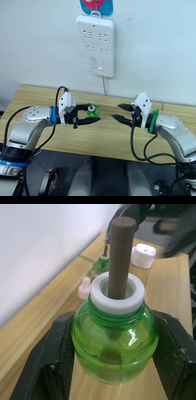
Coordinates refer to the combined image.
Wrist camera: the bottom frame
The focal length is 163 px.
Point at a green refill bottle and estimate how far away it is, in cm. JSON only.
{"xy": [114, 345], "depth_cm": 6.8}
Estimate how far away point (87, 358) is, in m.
0.072
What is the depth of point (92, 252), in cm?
44.1
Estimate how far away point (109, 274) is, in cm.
6.3
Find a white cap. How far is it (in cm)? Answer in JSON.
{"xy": [84, 287], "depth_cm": 29.8}
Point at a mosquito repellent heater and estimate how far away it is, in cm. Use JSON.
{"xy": [143, 254], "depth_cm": 39.5}
